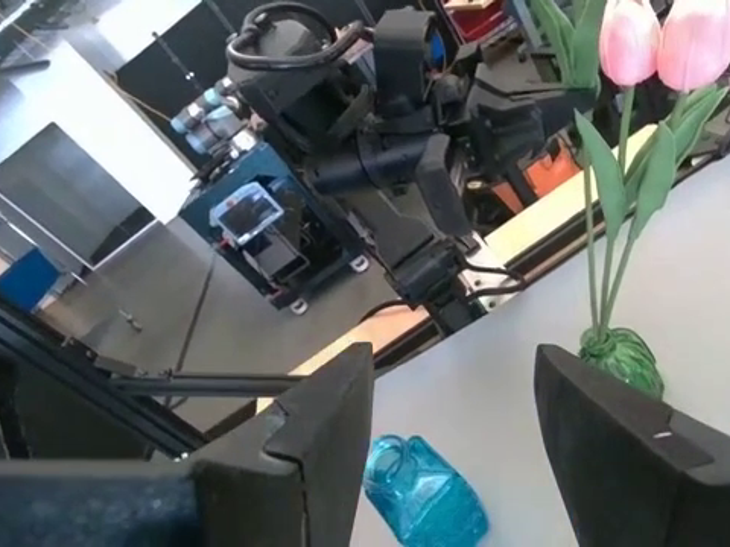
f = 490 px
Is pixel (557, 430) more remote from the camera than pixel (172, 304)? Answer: No.
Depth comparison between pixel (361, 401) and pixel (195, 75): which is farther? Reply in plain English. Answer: Looking at pixel (361, 401) and pixel (195, 75), the one further back is pixel (195, 75).
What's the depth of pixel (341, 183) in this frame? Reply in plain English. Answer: The photo places pixel (341, 183) at a depth of 367mm.
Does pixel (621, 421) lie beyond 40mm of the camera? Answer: Yes.
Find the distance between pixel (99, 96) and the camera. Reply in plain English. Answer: From the lens, pixel (99, 96) is about 4071mm away.
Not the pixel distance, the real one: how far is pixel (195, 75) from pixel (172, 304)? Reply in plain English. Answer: Pixel (195, 75) and pixel (172, 304) sit about 1787mm from each other.
